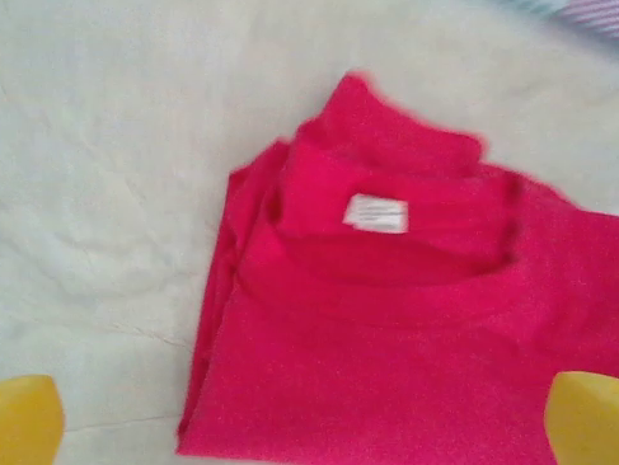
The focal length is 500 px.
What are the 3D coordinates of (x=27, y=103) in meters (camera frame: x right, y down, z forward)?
(-0.149, -0.068, 0.256)

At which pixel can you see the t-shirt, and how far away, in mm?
[421, 337], 238 mm

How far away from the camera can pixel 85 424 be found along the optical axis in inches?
9.05

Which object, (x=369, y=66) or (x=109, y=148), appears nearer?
(x=109, y=148)

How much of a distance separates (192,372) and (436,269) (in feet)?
0.43

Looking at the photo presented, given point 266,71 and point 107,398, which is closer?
point 107,398

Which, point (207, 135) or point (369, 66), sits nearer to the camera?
point (207, 135)

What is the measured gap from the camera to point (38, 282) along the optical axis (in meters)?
0.24

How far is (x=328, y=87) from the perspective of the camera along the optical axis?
1.005ft

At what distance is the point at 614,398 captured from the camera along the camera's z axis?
3.13 inches

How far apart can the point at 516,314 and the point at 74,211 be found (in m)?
0.23

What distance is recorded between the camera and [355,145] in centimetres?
27.3

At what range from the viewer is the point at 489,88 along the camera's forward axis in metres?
0.34

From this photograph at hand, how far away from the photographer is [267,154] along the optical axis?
265 mm

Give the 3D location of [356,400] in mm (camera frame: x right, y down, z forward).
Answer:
(21, 75, 226)

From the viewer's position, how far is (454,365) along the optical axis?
23.8 centimetres

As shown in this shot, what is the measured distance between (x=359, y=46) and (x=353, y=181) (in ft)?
0.40

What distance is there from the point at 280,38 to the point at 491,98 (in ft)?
0.49
